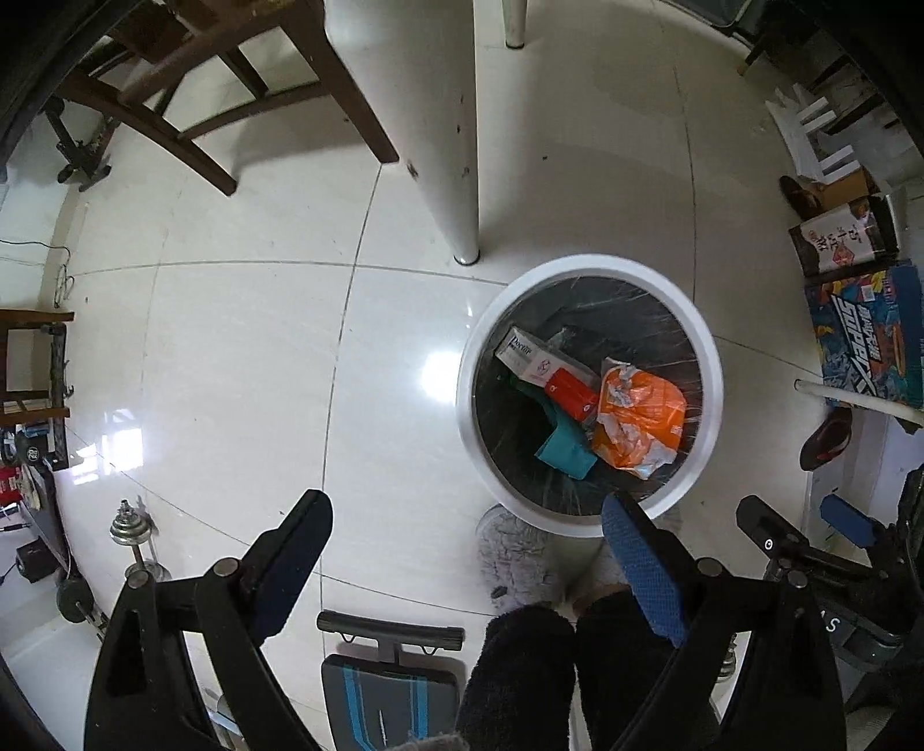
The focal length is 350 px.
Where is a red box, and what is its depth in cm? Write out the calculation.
Position in the image: (572, 393)
Opposite edges: (551, 377), (595, 414)
Apparent size = √((595 - 551)² + (414 - 377)²) = 57 px
True size ≈ 5.9 cm
Depth = focal length × true size / apparent size = 350 × 5.9 / 57 = 36.2 cm
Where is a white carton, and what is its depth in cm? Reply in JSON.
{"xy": [535, 359], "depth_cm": 33.3}
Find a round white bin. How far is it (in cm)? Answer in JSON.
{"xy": [714, 370], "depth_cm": 27.3}
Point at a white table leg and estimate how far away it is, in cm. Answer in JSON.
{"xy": [439, 145], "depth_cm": 19.7}
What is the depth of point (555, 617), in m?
0.445
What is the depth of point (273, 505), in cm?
61.2
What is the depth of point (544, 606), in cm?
47.4
